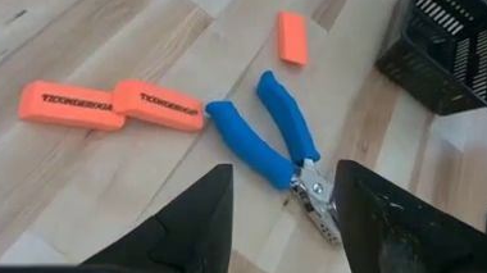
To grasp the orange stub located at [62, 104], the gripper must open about 2.3cm.
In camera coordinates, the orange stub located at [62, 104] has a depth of 23.8cm.
